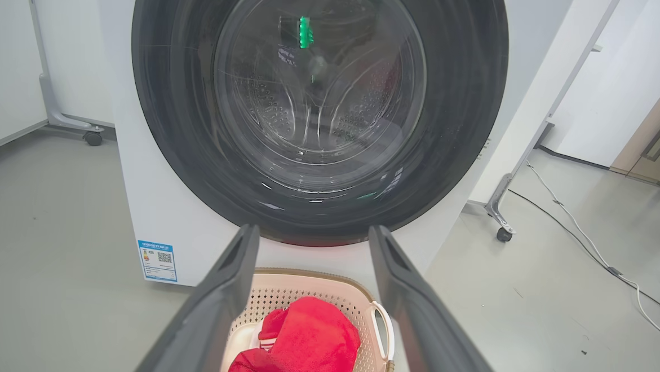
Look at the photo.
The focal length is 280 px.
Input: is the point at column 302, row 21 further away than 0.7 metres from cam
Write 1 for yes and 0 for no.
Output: 0
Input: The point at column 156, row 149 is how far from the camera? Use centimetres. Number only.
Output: 40.0
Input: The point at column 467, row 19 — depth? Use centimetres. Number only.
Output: 32.8
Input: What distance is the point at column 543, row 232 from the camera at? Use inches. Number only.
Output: 41.0
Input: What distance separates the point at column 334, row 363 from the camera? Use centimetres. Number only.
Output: 38.3
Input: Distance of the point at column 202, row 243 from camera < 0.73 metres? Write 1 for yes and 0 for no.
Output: 1
